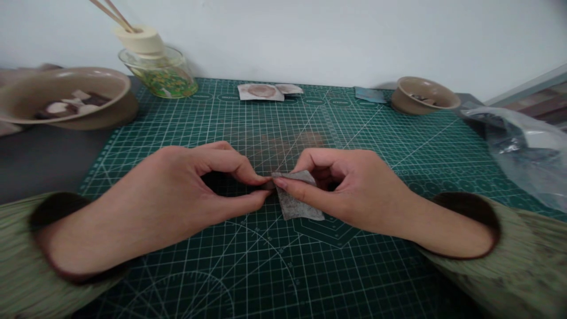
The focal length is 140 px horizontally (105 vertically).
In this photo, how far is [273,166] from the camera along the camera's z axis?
0.173m

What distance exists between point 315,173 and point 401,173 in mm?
139

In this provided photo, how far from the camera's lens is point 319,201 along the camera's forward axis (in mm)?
112

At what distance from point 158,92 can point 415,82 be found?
424 mm

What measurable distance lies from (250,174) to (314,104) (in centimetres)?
21.2

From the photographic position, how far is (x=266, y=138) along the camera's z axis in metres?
0.195

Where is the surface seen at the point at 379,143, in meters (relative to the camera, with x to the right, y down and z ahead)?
(0.157, -0.036, 0.219)

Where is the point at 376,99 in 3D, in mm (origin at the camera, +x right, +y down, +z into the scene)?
(195, -164, 280)

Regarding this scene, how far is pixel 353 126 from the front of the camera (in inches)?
9.09

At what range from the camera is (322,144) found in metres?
0.203

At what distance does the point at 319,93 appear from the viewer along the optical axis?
0.879 feet

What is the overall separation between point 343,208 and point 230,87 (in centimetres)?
28.8

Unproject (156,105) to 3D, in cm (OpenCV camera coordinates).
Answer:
(-18.0, -10.5, 19.9)

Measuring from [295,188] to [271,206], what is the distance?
0.158 feet

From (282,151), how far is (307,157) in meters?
0.066

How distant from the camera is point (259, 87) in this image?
9.43 inches

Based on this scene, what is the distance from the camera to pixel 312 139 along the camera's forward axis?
0.670 feet

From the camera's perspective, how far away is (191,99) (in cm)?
21.4
